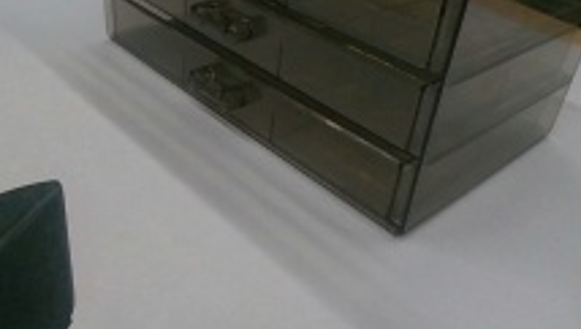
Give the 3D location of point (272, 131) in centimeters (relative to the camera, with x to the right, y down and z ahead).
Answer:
(-0.9, -1.5, 27.7)

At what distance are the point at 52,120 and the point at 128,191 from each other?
0.070 m

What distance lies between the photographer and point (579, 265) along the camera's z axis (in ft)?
0.793

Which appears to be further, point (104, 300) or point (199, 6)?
point (199, 6)

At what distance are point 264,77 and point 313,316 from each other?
0.373 ft

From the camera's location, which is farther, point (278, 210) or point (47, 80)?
point (47, 80)

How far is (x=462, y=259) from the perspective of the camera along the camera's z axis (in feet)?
0.776

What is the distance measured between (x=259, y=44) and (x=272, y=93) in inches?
0.89

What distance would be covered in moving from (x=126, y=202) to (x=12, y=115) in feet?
0.301

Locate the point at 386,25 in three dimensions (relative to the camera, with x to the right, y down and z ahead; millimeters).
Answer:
(34, -49, 212)

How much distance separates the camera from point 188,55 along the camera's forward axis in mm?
307

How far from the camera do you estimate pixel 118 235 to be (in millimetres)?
226

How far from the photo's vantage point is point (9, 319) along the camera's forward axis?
71 mm

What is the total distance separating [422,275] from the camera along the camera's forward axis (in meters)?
0.226

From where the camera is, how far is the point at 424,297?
21.8 cm

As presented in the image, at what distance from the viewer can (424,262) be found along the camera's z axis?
23.3 centimetres

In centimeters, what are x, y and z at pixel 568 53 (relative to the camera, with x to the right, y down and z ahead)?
(12.9, -5.2, 27.8)

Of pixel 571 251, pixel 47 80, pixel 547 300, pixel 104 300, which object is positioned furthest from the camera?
pixel 47 80

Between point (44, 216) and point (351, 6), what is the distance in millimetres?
165

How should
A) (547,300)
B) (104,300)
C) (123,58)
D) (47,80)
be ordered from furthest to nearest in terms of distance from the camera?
(123,58)
(47,80)
(547,300)
(104,300)

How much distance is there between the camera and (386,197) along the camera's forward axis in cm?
23.8

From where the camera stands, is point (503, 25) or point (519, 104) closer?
point (503, 25)

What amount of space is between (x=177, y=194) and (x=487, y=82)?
132 mm
